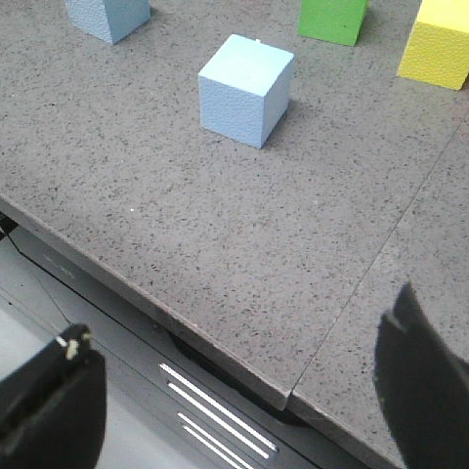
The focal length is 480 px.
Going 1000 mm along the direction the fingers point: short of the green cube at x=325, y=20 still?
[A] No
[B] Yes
A
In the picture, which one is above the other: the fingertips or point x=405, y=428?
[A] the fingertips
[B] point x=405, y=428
A
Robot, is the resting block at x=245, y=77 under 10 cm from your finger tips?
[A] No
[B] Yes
A
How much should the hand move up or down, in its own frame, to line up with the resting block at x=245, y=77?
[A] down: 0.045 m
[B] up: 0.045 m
B
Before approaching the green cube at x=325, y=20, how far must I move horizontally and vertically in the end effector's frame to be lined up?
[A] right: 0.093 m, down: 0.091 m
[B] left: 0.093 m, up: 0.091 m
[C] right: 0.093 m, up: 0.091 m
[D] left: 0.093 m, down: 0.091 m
C
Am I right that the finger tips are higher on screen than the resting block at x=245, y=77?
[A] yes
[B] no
B
